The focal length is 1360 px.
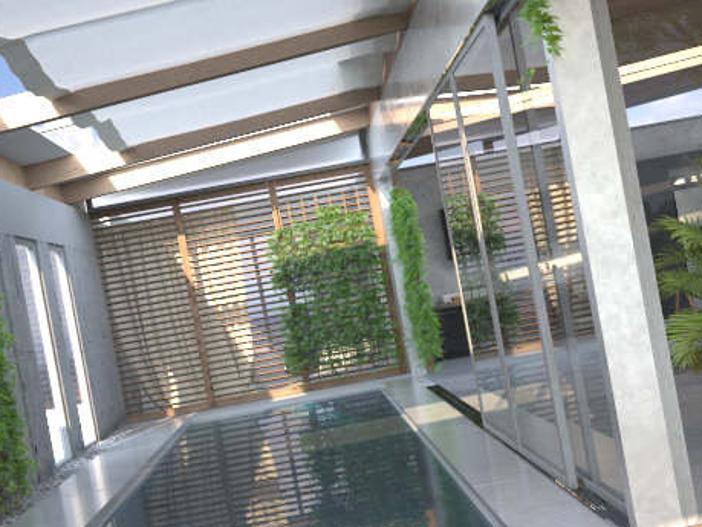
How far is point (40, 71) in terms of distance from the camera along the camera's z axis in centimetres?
1019

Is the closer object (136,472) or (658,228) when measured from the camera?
(658,228)

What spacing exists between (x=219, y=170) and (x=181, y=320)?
2224 millimetres

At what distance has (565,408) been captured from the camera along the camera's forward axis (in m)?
7.83

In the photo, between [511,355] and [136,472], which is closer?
[511,355]

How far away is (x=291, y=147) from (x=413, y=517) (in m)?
12.0

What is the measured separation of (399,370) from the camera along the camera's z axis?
19.6 metres

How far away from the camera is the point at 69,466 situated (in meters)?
14.2

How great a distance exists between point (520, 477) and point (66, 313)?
932cm

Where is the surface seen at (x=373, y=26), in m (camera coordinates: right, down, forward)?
(0.19, -2.01, 11.57)

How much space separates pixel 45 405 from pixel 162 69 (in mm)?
4468

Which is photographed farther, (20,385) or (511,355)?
(20,385)

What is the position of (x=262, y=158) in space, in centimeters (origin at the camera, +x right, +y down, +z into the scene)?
(-127, -151, 1951)

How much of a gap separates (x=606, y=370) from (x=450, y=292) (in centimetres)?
1519

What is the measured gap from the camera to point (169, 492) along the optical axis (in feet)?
36.8

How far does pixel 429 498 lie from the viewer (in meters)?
8.58

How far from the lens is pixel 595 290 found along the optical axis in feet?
19.8

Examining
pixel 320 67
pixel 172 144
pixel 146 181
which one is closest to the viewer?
pixel 320 67

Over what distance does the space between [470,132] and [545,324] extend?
1915mm

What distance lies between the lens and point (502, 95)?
7649mm

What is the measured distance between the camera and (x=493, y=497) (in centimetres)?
786

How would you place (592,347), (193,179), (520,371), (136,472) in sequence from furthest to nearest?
1. (193,179)
2. (136,472)
3. (520,371)
4. (592,347)

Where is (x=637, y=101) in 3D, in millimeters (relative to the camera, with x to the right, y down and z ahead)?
(1284, -726, 6118)
